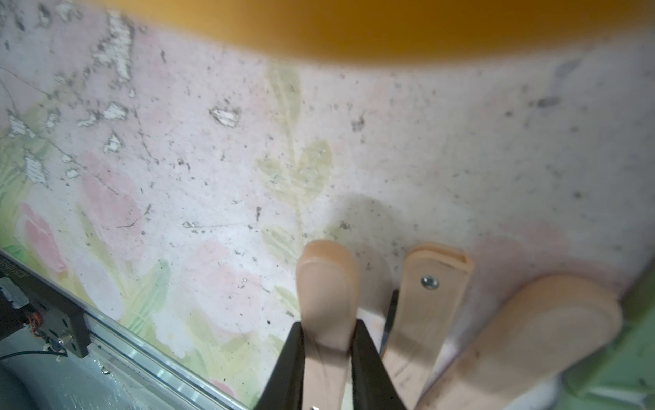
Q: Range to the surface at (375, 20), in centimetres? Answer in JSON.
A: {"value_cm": 6.8}
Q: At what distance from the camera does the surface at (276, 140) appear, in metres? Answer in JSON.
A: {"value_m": 0.093}
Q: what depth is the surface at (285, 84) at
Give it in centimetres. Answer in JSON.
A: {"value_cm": 8.4}
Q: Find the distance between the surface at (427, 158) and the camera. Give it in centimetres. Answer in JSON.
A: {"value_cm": 7.6}
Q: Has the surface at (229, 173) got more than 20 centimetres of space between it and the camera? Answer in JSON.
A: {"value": false}
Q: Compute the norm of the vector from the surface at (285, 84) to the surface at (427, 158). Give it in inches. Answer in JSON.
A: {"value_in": 2.2}
